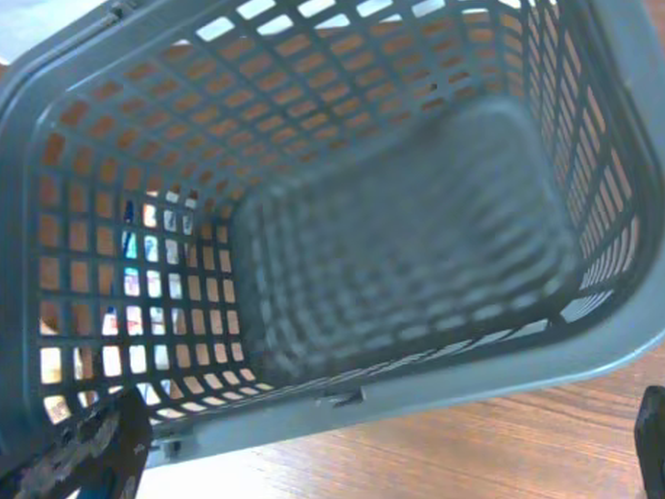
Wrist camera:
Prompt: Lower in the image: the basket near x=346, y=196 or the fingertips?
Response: In the image, the fingertips appear lower than the basket near x=346, y=196.

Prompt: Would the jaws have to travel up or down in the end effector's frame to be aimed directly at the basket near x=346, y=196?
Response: Move the gripper down.

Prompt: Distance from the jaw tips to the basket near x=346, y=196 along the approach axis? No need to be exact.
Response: Approx. 16 in.

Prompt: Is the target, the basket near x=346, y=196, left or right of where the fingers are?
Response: Left, judging by the image.

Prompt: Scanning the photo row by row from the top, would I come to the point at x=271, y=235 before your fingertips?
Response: Yes.

